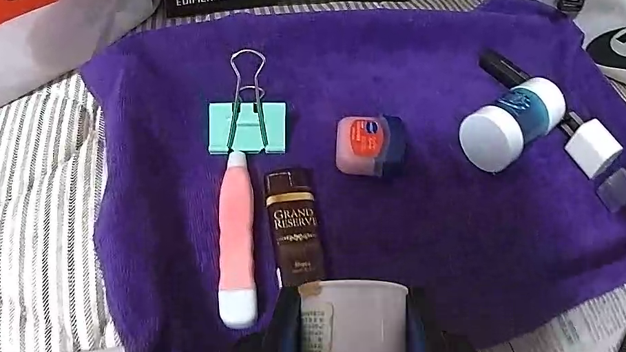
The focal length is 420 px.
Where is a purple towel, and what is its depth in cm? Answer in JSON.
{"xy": [427, 210], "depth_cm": 21.9}
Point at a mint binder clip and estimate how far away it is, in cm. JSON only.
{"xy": [248, 122], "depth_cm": 21.5}
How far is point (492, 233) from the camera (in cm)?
21.8
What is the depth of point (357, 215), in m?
0.211
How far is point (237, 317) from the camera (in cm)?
16.3
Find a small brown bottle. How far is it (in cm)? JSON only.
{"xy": [293, 226], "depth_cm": 19.1}
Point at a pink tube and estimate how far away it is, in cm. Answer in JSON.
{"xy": [237, 236], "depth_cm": 18.1}
